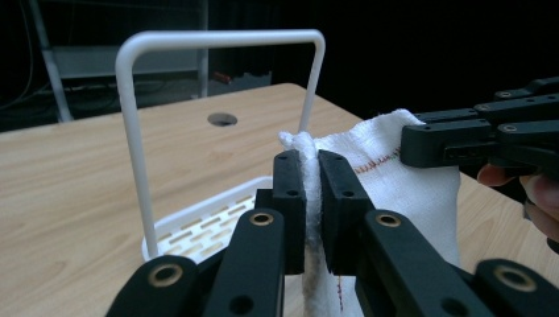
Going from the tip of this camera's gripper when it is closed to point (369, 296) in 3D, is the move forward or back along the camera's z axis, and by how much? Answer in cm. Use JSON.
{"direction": "back", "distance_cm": 5.2}

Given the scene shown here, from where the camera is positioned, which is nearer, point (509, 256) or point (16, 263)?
point (16, 263)

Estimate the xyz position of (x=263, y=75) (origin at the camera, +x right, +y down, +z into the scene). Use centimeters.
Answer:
(-15.4, -75.6, 261.2)

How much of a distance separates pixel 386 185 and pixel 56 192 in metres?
0.327

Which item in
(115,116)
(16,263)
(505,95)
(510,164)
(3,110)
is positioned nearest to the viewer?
(510,164)

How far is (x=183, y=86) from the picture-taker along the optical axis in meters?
2.110

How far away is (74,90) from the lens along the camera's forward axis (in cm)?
176.9

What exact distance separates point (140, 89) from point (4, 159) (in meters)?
1.803

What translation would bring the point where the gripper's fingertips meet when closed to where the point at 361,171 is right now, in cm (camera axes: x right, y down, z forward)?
(3.2, 0.4, 3.4)

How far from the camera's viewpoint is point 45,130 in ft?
1.245

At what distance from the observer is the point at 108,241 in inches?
10.29

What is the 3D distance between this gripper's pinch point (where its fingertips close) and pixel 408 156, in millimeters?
71

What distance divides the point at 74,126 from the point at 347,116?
0.460 meters

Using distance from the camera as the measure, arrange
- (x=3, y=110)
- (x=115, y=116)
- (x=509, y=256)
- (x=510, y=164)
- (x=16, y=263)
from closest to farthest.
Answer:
1. (x=510, y=164)
2. (x=16, y=263)
3. (x=509, y=256)
4. (x=115, y=116)
5. (x=3, y=110)

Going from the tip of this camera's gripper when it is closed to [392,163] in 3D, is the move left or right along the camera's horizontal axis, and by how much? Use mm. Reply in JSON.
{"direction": "right", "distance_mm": 51}

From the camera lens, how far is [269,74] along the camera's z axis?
266.2cm

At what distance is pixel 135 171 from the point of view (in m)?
0.175

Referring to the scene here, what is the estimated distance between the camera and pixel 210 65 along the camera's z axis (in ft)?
7.331

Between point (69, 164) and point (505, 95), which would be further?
point (69, 164)

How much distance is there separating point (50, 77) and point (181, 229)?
4.832 ft

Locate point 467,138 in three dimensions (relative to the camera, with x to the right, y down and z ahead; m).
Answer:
(0.095, -0.011, 0.144)

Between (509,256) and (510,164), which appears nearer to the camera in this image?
(510,164)

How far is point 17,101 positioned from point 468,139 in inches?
80.58

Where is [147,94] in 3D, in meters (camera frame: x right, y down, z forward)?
(-0.885, -0.429, 1.900)

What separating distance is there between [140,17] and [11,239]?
1762 millimetres

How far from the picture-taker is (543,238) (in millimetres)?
366

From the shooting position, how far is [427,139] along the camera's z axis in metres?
0.145
